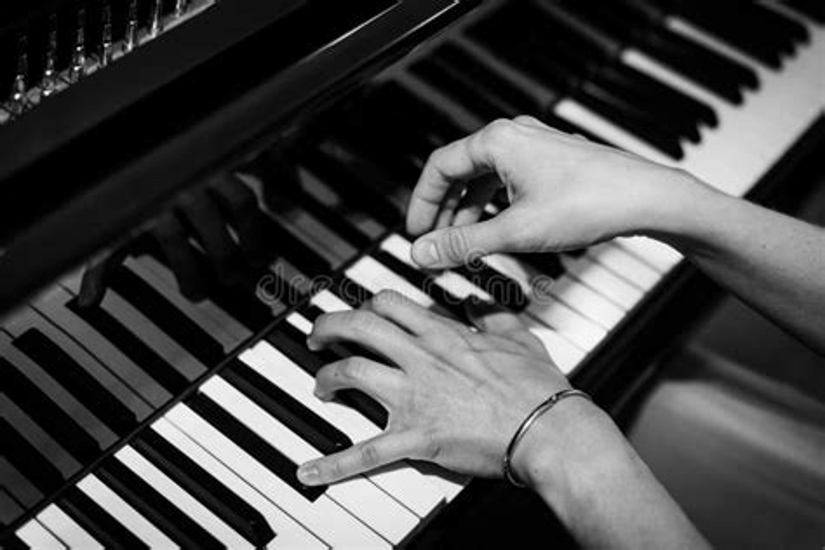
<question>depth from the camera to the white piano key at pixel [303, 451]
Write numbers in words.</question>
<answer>Seventy-five centimetres</answer>
